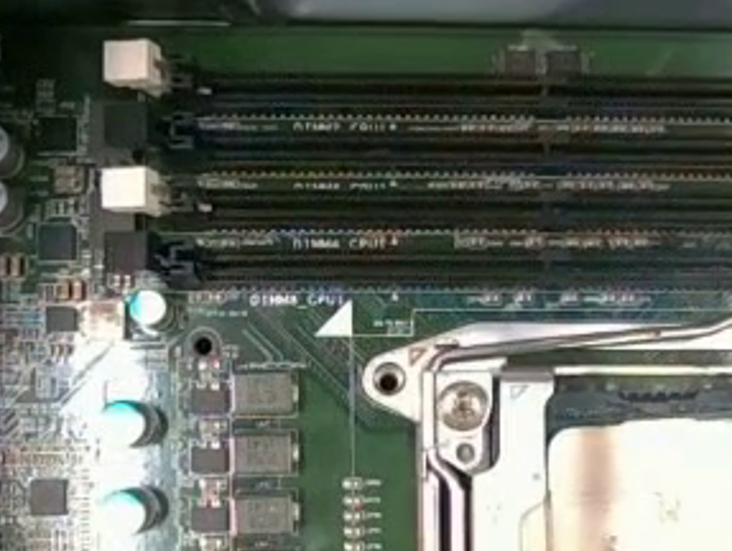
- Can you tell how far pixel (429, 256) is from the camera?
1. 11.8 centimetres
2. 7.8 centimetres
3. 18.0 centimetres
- 3.
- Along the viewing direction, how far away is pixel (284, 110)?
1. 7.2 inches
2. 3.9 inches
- 1.
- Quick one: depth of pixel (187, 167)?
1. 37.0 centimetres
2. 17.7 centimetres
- 2.
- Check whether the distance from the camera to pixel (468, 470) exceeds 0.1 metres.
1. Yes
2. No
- 1.
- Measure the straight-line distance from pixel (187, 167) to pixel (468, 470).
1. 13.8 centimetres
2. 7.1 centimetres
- 2.
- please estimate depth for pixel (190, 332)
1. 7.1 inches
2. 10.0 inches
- 1.
